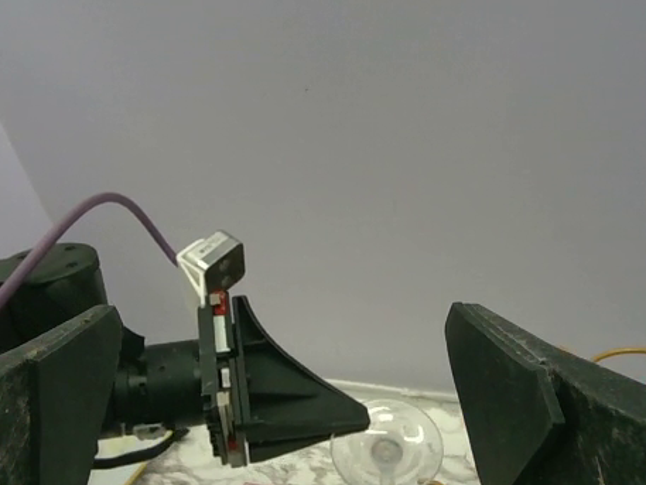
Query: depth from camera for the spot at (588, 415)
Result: The depth is 8 cm.
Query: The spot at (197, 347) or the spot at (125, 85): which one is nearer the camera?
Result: Should be the spot at (197, 347).
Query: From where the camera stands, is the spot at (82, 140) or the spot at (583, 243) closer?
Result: The spot at (583, 243) is closer.
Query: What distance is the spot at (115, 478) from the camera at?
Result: 80 cm.
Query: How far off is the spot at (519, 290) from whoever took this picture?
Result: 76 cm or so.
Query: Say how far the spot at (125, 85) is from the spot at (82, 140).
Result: Around 14 cm, point to point.
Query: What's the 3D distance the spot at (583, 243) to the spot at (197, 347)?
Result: About 53 cm, straight-line.
